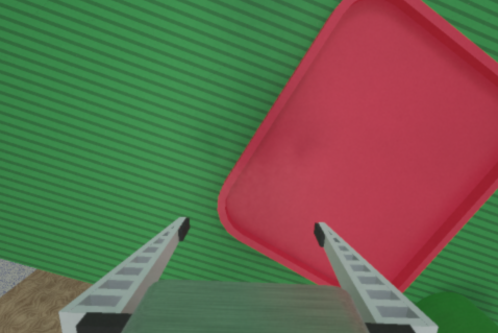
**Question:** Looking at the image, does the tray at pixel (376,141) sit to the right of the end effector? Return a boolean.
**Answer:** true

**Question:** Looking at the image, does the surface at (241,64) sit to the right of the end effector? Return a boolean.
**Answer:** false

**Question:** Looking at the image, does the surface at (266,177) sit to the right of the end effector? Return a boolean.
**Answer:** true

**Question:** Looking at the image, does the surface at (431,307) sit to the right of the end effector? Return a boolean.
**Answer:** true

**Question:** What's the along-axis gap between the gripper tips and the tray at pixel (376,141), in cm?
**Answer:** approximately 9.4 cm

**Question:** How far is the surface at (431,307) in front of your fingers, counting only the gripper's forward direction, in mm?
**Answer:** approximately 87 mm

